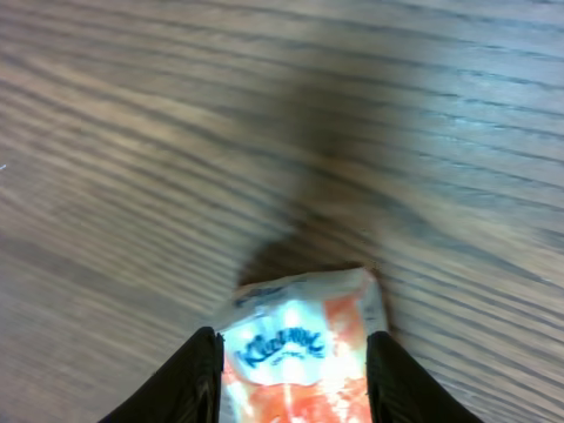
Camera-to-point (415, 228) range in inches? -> The camera is 4.8 inches from point (415, 228).
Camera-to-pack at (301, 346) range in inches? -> The camera is 4.4 inches from the pack at (301, 346).
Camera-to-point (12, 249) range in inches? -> The camera is 6.4 inches from point (12, 249).
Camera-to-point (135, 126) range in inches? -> The camera is 5.4 inches from point (135, 126).
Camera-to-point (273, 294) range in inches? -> The camera is 4.6 inches from point (273, 294).
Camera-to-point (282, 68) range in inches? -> The camera is 4.7 inches from point (282, 68).
